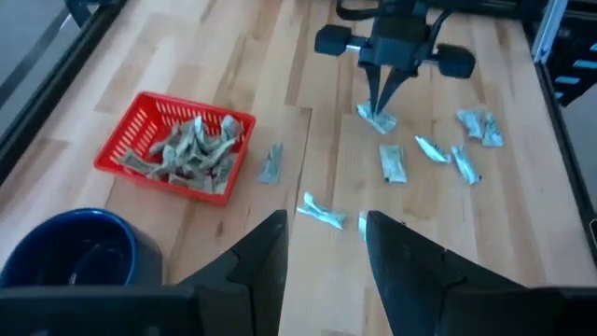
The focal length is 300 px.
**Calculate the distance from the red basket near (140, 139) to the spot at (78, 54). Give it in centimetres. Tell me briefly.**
They're about 20.1 centimeters apart.

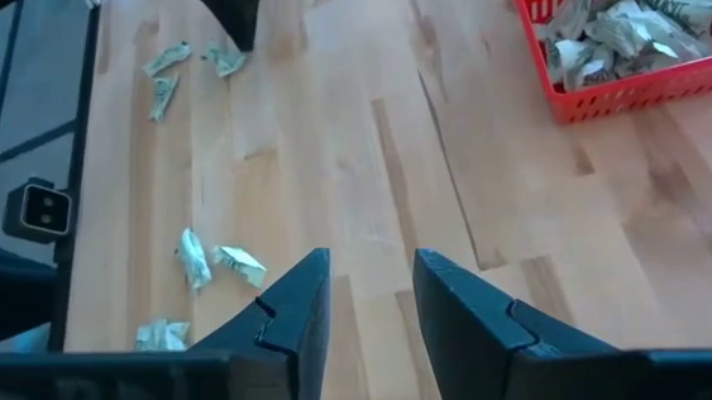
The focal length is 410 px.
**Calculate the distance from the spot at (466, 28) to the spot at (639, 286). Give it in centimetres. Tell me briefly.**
They're about 22.4 centimeters apart.

